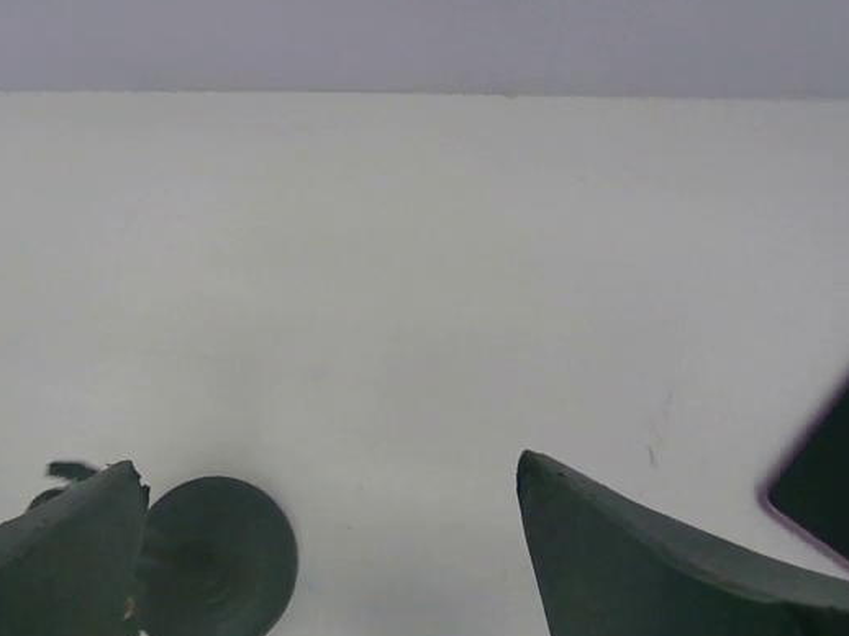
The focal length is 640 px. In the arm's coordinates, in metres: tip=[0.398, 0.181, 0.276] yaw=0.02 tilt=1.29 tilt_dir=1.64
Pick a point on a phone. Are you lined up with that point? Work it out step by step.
Phone: at (813, 490)
Where the gripper would land if it went straight down: (413, 591)
Gap right in the picture: about 0.229 m
Gap up in the picture: about 0.047 m
Picture right, in the arm's axes = (cos(yaw), sin(yaw)) = (cos(0.02), sin(0.02)) = (1.000, 0.020)
Picture up, in the arm's axes = (-sin(yaw), cos(yaw)) = (-0.020, 1.000)
Move = gap right * picture right + gap up * picture up = 0.229 * (1.000, 0.020) + 0.047 * (-0.020, 1.000) = (0.228, 0.052) m
Target = tip + move = (0.398, 0.181) + (0.228, 0.052) = (0.626, 0.233) m
Distance to move = sqrt(0.228^2 + 0.052^2) = 0.234 m
Lined up (within 0.02 m)? 0.234 >= 0.02, so no
